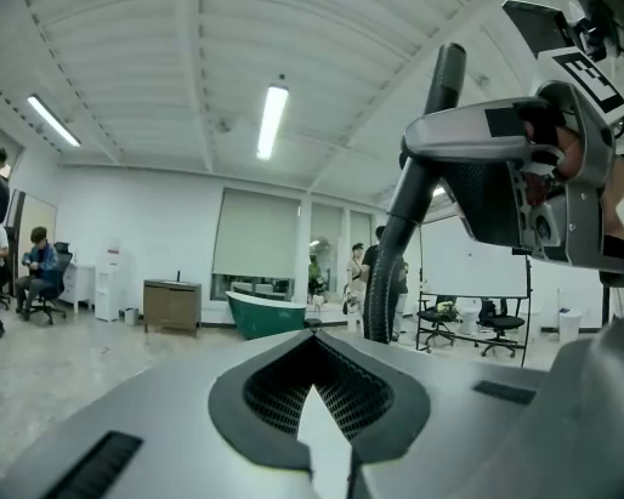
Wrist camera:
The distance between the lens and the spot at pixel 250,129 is 82.5 in.
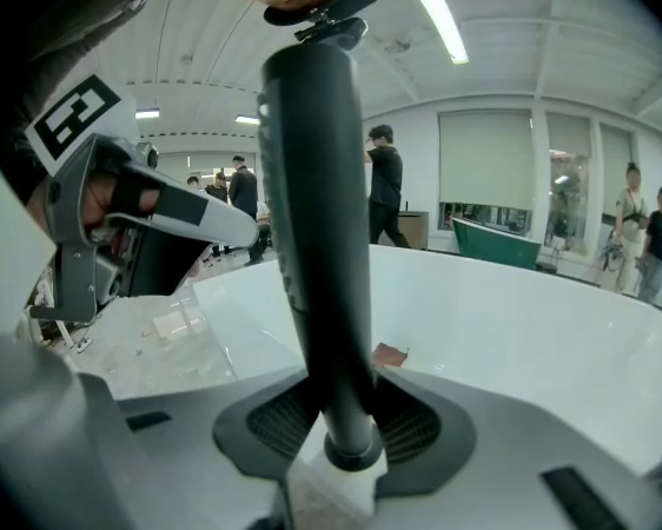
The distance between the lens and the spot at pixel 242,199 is 98.8 in.
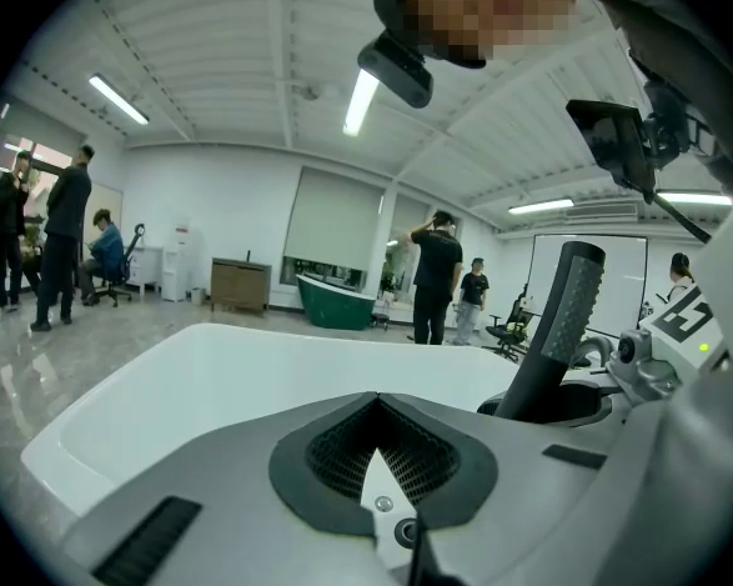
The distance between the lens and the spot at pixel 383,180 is 127.1 in.
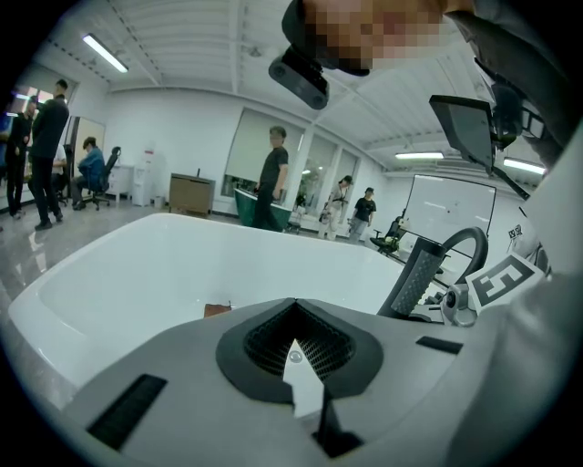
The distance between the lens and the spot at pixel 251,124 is 100.2 in.
